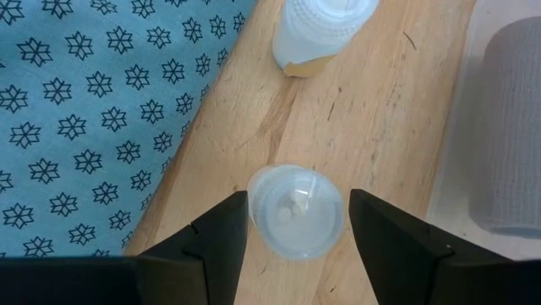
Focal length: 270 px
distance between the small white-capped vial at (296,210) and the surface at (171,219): 0.085 m
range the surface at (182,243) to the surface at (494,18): 0.230 m
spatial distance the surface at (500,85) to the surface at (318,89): 0.092 m
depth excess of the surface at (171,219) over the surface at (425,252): 0.089 m
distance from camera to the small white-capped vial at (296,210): 0.096 m
